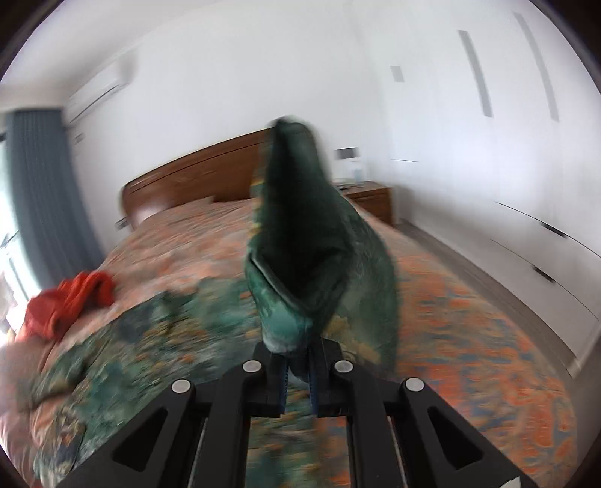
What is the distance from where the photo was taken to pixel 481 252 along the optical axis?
1.184 m

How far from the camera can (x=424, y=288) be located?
0.367m

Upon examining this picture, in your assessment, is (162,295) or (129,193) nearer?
(162,295)

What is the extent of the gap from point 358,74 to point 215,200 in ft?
5.812

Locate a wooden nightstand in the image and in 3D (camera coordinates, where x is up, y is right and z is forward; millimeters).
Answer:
(370, 200), at (466, 595, 1739)

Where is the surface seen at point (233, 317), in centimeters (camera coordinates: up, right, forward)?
(-10.8, -11.5, 41.0)

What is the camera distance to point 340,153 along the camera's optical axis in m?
1.917

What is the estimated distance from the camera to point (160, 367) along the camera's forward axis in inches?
12.69

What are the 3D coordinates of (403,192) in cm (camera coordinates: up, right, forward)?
(64.5, 104.9, 201.0)

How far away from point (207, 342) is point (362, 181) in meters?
2.000

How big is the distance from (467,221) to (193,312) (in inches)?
65.80

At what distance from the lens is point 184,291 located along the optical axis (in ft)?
1.791

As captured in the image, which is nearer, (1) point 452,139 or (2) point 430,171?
(1) point 452,139

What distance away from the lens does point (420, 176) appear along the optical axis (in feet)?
5.436

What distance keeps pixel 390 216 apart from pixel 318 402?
195.7cm

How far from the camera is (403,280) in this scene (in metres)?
0.404

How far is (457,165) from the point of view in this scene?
46.60 inches

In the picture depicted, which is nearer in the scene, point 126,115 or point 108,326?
point 108,326
